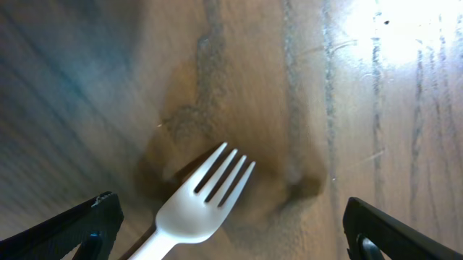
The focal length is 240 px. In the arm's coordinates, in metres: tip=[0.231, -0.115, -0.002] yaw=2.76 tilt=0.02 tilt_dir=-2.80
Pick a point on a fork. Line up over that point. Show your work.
Fork: at (190, 217)
Spot straight below the gripper: (228, 197)
Offset right in the image ≈ -0.017 m
Offset up in the image ≈ -0.009 m
Image right, in the arm's axes = (cos(yaw), sin(yaw)) = (cos(2.76), sin(2.76)) = (-0.928, 0.372)
Image up, in the arm's axes = (-sin(yaw), cos(yaw)) = (-0.372, -0.928)
Move = offset right × image right + offset up × image up = -0.017 × (-0.928, 0.372) + (-0.009) × (-0.372, -0.928) = (0.019, 0.002) m
Goal = tip + move = (0.231, -0.115) + (0.019, 0.002) = (0.250, -0.113) m
Distance to move = √(0.019² + 0.002²) = 0.019 m
Lined up to begin with (within 0.02 m)? 0.019 < 0.02, so yes
